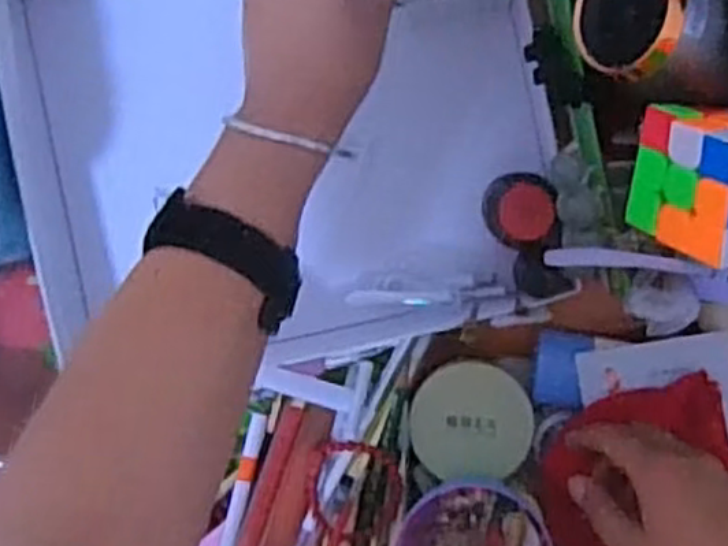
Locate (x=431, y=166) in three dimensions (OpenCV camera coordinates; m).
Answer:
(0.042, -0.065, 0.581)

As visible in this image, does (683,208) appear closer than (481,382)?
Yes

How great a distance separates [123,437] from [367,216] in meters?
0.260

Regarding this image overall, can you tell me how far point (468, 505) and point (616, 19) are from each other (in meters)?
0.265

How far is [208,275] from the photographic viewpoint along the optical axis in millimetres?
393

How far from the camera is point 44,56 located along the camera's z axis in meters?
0.604

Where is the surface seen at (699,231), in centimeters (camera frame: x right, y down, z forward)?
(14.2, -1.7, 39.8)

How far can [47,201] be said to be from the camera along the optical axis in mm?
585

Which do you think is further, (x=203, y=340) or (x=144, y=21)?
(x=144, y=21)

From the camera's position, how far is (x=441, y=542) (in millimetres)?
528

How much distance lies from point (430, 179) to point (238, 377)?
223 mm

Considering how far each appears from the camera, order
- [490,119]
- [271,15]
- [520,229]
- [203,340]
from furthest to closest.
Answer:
[490,119] → [520,229] → [271,15] → [203,340]

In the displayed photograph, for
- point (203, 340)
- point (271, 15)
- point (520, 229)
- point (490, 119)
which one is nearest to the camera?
point (203, 340)

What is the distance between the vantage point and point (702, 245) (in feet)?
1.307

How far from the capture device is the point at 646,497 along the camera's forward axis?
0.473 meters

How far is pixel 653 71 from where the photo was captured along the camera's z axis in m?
0.422

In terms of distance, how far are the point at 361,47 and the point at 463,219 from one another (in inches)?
6.43

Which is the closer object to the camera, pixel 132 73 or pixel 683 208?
pixel 683 208

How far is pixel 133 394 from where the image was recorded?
0.373 meters

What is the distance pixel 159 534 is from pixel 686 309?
24.5 centimetres

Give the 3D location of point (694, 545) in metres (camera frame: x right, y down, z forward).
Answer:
(0.156, 0.127, 0.458)

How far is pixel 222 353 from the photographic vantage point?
397 mm

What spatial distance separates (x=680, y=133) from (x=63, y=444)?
27.0 centimetres
